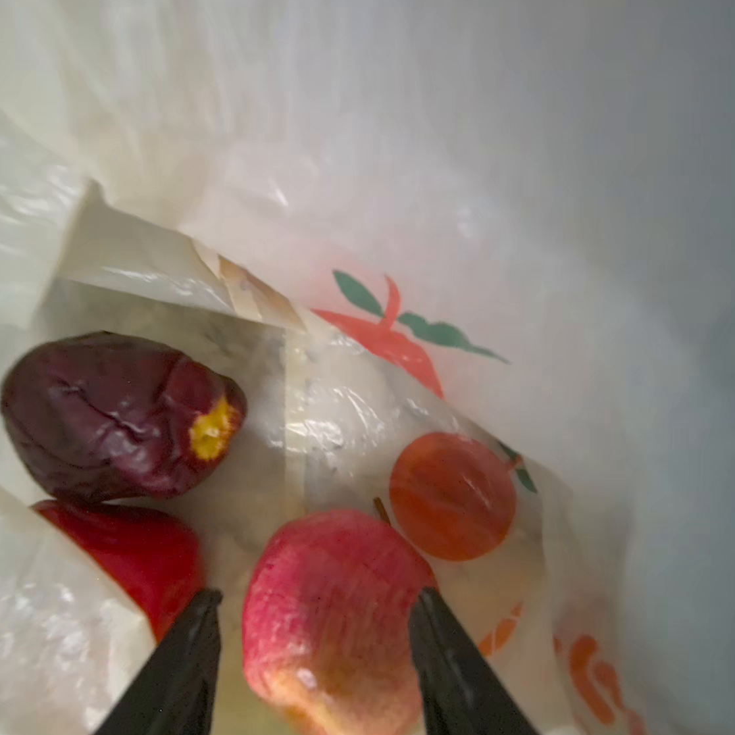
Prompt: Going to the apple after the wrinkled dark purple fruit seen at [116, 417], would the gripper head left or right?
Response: Right.

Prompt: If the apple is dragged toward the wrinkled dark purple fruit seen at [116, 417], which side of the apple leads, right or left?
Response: Left.

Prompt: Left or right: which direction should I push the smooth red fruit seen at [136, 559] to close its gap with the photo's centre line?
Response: Right.

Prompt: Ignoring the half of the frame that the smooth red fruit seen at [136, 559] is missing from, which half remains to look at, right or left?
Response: Left.

